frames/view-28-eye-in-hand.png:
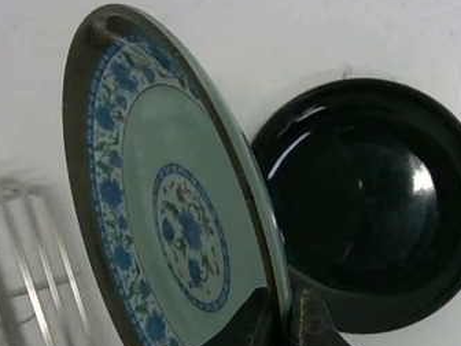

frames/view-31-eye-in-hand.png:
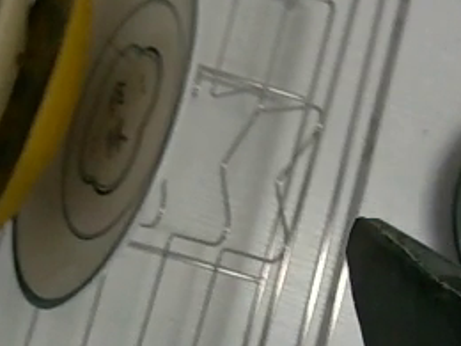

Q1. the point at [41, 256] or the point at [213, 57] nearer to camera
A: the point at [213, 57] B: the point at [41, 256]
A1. B

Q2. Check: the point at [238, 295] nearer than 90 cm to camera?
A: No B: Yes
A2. B

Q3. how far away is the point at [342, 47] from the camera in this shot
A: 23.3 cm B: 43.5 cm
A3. B

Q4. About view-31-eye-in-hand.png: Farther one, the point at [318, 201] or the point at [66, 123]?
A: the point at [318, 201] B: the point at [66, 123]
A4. A

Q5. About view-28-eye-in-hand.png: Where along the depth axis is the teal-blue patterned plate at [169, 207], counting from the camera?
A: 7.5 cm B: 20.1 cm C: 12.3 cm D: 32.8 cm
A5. B

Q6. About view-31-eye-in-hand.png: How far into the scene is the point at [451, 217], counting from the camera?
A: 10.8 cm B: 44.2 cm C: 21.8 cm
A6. B

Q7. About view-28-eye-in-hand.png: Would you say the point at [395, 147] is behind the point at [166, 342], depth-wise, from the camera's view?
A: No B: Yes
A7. B

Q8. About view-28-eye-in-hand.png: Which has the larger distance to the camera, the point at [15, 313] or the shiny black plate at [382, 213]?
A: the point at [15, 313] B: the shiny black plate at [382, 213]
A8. A

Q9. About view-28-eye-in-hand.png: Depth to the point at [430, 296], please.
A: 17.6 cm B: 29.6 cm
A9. B

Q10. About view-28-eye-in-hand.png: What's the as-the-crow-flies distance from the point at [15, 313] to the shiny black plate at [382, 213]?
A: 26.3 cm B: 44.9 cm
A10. A

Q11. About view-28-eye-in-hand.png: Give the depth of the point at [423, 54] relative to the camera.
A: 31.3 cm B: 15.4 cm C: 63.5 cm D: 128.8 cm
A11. A

